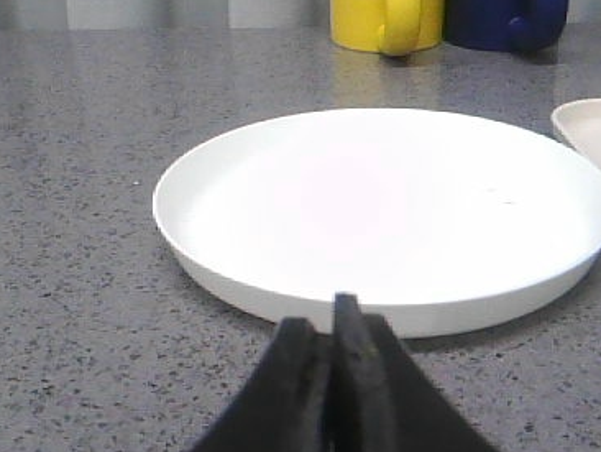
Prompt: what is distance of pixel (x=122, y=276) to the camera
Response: approx. 12.1 in

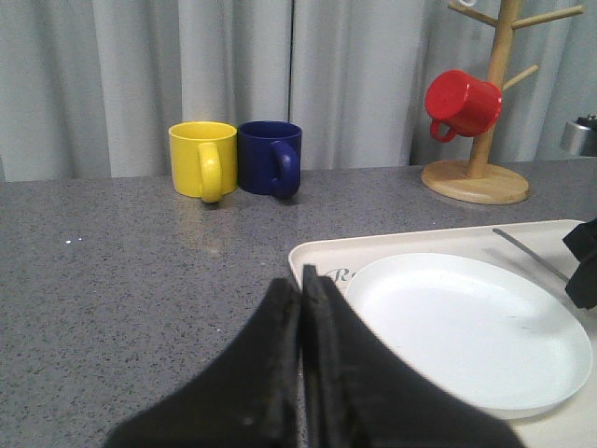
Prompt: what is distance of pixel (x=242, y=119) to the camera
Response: approx. 26.9 in

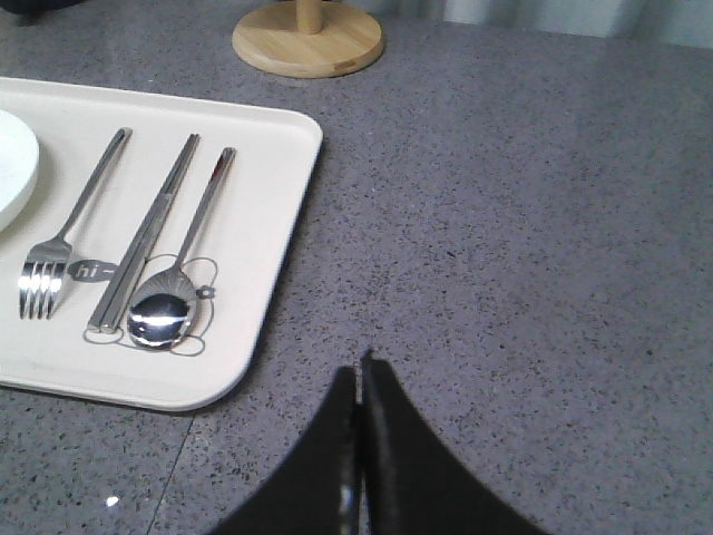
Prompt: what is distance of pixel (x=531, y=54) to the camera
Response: approx. 21.8 in

